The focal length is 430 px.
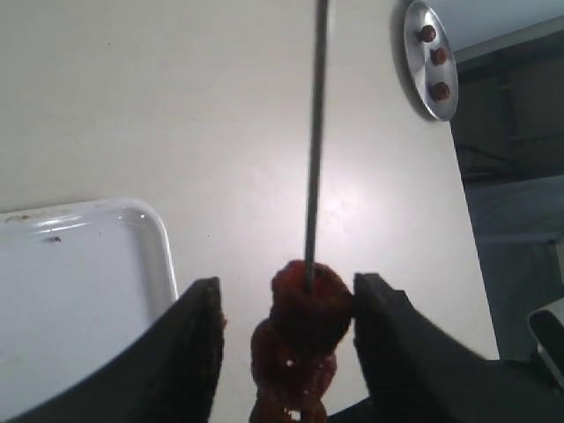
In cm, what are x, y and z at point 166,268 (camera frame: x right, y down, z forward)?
(-8.1, 5.5, 30.8)

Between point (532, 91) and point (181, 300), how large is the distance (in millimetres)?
2867

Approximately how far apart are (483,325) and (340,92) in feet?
1.70

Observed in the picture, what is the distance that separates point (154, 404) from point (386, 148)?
22.23 inches

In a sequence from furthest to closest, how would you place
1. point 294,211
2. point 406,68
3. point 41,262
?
point 406,68, point 294,211, point 41,262

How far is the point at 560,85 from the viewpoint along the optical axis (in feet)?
8.02

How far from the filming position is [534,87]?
2495mm

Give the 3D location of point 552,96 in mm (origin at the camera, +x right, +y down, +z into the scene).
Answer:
(1515, -529, 2442)

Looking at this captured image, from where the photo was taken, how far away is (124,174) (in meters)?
0.30

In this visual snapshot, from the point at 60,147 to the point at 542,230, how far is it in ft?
6.84

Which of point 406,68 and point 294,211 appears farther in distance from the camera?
point 406,68

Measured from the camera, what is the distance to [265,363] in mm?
117

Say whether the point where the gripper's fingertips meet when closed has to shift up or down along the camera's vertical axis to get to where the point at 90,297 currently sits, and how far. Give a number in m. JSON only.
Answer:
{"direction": "down", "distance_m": 0.034}

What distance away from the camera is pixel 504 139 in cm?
247.0

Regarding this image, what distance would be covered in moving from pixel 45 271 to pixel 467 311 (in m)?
0.67

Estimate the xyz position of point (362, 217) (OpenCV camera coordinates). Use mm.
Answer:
(99, 31, 527)

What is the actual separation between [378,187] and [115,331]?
1.250 ft

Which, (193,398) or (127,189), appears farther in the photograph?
(127,189)

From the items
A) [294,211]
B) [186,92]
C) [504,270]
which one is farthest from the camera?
[504,270]

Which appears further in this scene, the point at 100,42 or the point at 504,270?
the point at 504,270

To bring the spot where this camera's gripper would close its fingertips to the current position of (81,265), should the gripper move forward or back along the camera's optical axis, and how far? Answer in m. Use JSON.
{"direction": "forward", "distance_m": 0.150}

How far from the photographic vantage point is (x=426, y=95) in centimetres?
71.8

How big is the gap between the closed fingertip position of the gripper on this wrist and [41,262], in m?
0.19

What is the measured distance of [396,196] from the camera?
597 millimetres

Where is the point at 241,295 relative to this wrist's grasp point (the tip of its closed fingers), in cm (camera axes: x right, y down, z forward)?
(-3.5, 5.6, 24.6)

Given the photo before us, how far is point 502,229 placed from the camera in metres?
2.00

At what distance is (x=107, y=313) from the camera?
0.28 metres
